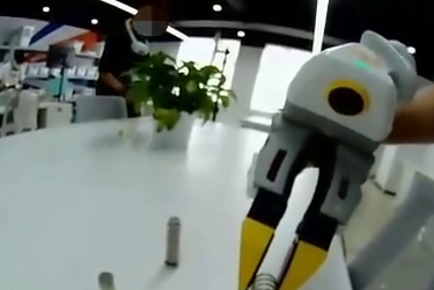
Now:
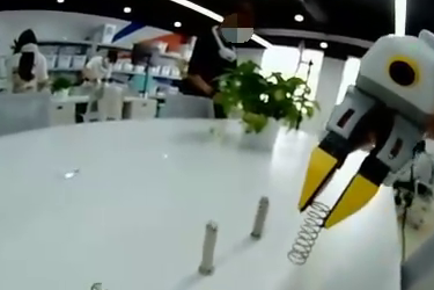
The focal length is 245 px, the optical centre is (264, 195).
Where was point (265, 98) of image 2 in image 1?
[176, 90]
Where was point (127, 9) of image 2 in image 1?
[46, 9]
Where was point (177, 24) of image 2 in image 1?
[94, 22]
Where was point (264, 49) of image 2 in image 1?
[180, 41]
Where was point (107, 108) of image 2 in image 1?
[22, 118]
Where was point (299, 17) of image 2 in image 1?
[217, 7]
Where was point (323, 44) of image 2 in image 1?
[240, 33]
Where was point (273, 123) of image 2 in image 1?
[186, 117]
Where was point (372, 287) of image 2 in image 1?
out of view
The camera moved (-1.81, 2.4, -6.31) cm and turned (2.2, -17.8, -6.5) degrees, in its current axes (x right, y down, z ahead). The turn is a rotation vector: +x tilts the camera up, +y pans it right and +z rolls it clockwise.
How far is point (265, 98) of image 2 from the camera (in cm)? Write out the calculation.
In image 1: (176, 90)
Lens distortion: too large to triangulate
Estimated depth ≈ 82.8 cm
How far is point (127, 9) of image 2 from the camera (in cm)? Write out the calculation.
In image 1: (46, 9)
Lens distortion: too large to triangulate
Estimated depth ≈ 325.1 cm
